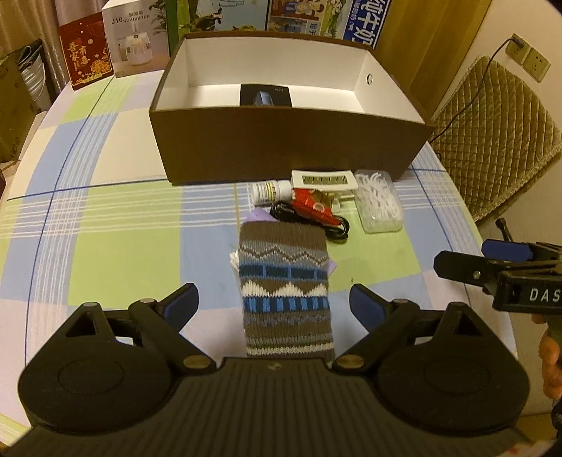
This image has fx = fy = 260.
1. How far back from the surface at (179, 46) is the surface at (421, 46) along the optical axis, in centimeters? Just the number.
28.2
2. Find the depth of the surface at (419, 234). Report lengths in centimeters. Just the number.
33.3
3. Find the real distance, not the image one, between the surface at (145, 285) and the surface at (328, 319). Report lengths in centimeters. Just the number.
19.5
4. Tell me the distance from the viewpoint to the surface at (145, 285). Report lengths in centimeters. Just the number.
25.7
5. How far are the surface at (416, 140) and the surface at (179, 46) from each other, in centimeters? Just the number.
37.6
